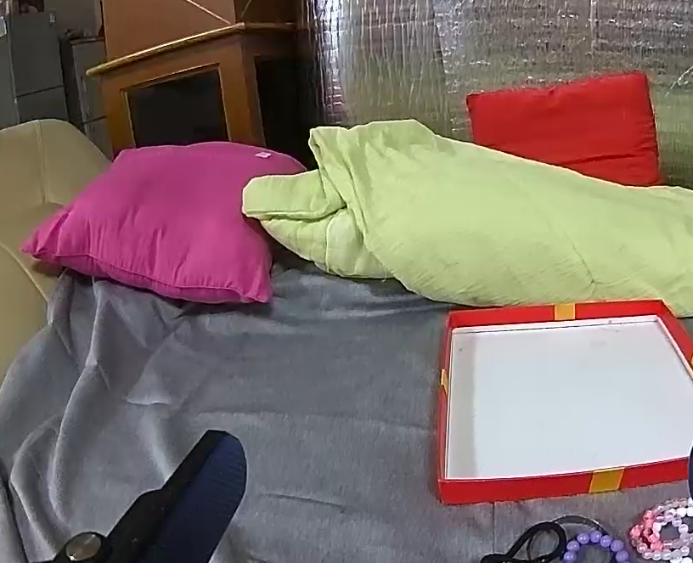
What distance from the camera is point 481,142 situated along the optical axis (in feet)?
3.64

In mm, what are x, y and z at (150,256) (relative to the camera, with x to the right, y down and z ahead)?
(-290, -35, 727)

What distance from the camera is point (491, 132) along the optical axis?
1092 millimetres

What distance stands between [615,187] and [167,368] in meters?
0.68

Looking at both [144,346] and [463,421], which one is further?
[144,346]

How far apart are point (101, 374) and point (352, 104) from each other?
86.2cm

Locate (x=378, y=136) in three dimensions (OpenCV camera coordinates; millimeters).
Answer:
(43, -217, 761)

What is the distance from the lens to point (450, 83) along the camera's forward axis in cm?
112.9

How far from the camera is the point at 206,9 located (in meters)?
0.99

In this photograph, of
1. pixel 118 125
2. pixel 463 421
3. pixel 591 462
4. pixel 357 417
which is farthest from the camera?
pixel 118 125

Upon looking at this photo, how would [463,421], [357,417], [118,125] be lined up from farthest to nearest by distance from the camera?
[118,125] > [357,417] > [463,421]

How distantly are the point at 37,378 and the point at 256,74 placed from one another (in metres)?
0.77

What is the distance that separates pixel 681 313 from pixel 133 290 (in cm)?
77.1

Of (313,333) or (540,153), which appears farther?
(540,153)

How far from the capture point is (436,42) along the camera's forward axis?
109.1 cm

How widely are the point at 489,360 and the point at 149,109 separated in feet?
3.27

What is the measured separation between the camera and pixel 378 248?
655 mm

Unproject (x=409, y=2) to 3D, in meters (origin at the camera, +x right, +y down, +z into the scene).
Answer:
(0.116, -0.633, 1.060)

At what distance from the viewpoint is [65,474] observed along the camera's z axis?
0.49 m

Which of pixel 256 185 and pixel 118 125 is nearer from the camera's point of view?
pixel 256 185

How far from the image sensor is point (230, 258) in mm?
725

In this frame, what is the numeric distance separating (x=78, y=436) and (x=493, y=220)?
0.57 meters

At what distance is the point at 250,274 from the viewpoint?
0.73 meters
